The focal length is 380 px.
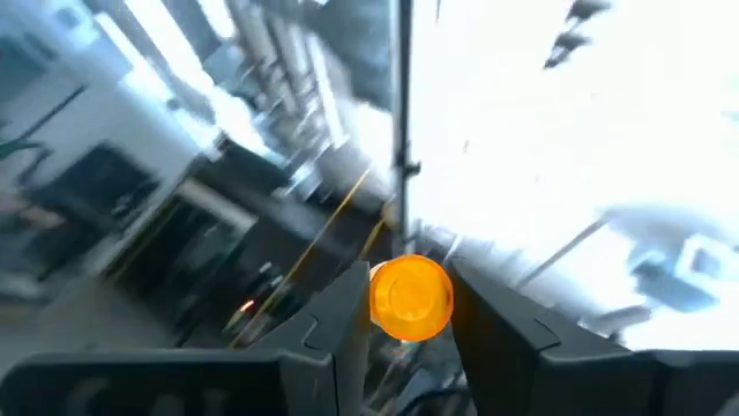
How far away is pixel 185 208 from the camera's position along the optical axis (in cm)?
437.3

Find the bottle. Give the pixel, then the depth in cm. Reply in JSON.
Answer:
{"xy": [411, 297], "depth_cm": 9.7}

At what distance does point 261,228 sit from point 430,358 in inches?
97.83

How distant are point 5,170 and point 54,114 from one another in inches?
24.02

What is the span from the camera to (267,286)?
167.71 inches

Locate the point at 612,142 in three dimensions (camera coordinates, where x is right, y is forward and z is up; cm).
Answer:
(122.8, 190.1, 35.4)

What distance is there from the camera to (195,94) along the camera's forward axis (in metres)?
3.73

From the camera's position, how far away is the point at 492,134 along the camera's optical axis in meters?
2.33

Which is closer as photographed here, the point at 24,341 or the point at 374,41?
the point at 374,41

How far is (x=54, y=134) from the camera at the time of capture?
3.35m

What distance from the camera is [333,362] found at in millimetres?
59

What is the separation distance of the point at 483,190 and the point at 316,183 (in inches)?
88.85

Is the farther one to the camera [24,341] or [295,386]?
[24,341]

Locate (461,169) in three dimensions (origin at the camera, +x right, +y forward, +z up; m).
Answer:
(0.656, 2.782, 0.315)

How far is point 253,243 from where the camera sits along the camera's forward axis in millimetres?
4360

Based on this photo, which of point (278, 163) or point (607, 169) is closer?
point (607, 169)

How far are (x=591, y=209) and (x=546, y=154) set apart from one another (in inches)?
20.23

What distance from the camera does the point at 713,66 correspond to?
1.39 m
